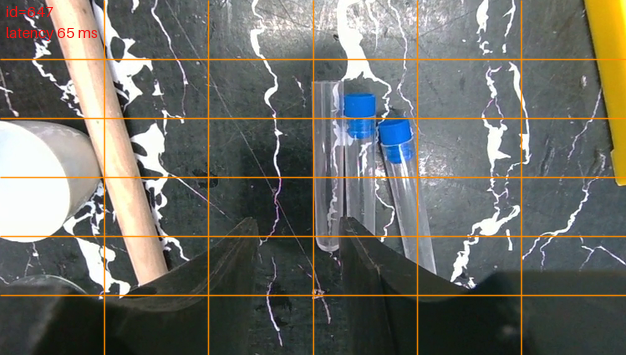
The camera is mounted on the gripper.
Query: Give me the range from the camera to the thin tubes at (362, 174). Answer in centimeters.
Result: 16.3
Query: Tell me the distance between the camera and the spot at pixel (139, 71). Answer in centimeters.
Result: 15.1
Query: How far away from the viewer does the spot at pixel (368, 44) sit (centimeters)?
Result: 14.7
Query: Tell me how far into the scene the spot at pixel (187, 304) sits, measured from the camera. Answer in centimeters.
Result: 6.0
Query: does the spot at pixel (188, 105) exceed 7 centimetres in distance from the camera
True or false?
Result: true
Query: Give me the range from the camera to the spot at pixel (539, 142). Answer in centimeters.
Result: 15.8
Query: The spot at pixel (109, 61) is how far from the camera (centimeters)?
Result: 15.0
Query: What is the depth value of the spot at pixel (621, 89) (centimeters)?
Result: 14.2
